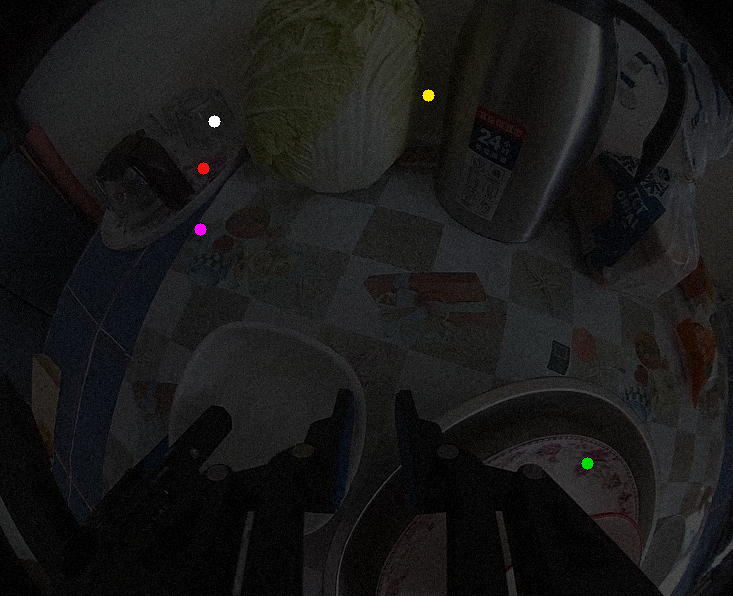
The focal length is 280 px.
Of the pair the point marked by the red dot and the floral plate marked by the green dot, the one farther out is the point marked by the red dot.
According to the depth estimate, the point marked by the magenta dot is 24.6 cm from the camera.
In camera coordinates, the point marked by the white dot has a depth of 24.8 cm.
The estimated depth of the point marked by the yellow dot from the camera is 23.6 cm.
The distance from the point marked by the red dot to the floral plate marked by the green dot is 50.2 cm.
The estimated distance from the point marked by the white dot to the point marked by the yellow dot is 26.5 cm.
